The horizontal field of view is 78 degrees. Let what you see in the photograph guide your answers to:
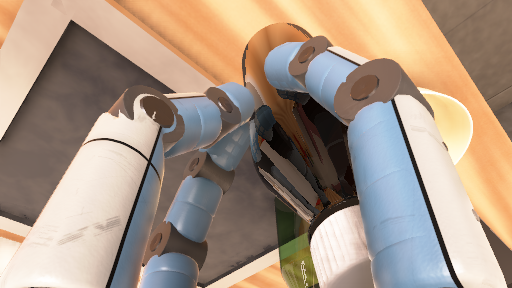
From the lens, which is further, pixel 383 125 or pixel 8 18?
pixel 8 18

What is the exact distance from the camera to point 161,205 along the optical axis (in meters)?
0.538

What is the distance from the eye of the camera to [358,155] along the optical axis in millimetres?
66

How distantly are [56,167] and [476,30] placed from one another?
1.550m

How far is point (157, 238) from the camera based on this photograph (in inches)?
4.64

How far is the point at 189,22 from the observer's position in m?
0.349

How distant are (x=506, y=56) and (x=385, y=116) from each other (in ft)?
5.718

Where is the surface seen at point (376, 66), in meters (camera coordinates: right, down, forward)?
(0.029, -0.018, 0.075)

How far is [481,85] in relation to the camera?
148.0 centimetres

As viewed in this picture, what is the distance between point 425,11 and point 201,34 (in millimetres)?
251

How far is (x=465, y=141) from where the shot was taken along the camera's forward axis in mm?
412

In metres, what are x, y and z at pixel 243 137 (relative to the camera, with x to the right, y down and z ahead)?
(-0.005, -0.003, 0.136)

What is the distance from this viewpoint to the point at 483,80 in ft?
4.798

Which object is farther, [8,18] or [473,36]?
[473,36]

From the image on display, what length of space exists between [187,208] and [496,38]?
1.660m

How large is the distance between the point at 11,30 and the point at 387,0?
0.395 meters

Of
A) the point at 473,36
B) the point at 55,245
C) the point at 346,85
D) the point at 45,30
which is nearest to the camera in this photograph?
the point at 55,245

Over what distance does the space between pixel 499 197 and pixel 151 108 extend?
700mm

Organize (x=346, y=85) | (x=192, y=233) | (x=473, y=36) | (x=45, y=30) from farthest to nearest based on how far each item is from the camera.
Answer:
1. (x=473, y=36)
2. (x=45, y=30)
3. (x=192, y=233)
4. (x=346, y=85)

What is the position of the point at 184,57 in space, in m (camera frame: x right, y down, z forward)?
(-0.081, -0.098, 0.357)

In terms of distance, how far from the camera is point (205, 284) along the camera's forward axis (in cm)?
73.6

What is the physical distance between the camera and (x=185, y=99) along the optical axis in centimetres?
9.3

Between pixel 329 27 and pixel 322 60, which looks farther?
pixel 329 27
